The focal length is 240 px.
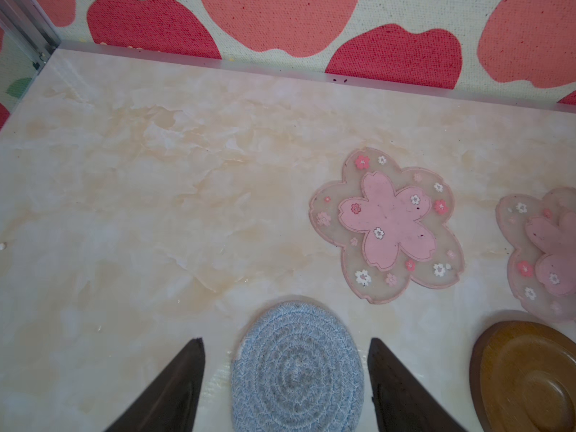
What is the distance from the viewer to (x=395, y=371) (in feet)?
0.243

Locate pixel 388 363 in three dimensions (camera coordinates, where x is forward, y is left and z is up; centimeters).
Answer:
(7.7, -3.2, -4.4)

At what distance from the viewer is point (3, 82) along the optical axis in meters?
0.315

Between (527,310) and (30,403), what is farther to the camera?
(527,310)

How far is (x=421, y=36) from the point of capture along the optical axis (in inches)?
11.64

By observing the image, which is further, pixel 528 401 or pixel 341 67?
pixel 341 67

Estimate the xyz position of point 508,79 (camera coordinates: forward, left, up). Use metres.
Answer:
(0.329, -0.303, 0.175)

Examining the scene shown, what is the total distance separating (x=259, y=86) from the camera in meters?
0.306

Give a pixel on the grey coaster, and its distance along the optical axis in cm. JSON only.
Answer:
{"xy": [296, 370], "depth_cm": 19.6}

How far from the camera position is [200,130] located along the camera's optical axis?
27.8 cm

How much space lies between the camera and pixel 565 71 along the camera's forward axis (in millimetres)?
312

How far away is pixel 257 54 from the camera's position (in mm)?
335

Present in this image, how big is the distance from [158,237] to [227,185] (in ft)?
0.266

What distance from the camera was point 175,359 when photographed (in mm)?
80

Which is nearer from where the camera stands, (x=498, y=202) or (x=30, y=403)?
(x=30, y=403)

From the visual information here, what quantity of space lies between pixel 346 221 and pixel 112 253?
8.86 inches

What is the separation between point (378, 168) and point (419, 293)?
0.413 ft

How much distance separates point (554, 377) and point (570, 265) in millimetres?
109
